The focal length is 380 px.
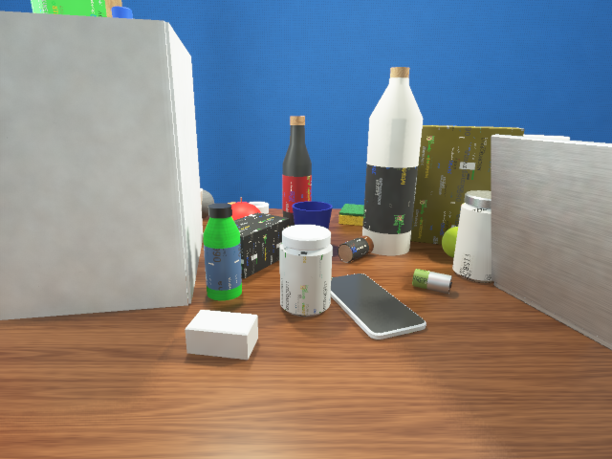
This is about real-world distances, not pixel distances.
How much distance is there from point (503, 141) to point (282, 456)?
42.5 cm

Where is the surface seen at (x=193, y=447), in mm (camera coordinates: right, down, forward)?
(-84, 163, 287)

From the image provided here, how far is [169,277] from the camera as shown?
477 mm

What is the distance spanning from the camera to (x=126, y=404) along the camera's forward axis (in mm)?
327

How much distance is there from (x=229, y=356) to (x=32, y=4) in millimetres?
467

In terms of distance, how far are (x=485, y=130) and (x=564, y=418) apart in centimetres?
48.0

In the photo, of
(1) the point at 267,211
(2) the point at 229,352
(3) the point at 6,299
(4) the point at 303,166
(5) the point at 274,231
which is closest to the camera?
(2) the point at 229,352

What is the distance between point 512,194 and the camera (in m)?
0.482

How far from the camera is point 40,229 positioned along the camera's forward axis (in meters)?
0.430

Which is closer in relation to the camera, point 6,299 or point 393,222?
point 6,299

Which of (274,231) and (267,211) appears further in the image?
(267,211)

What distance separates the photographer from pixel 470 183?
0.687m

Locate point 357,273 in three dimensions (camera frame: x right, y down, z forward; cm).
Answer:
(7.7, 6.7, 57.6)

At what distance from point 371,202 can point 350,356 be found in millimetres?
330

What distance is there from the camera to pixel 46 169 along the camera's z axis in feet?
1.357

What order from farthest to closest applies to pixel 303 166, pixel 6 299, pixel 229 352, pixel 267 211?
pixel 267 211, pixel 303 166, pixel 6 299, pixel 229 352

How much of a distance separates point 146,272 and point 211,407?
0.688 feet

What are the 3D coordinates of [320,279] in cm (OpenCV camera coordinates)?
(1.8, 6.0, 45.4)

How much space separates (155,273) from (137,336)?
0.080 meters

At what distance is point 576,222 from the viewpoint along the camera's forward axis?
41.0cm

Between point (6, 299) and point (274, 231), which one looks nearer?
point (6, 299)

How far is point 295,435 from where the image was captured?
0.978 ft

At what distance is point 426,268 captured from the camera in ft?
2.042
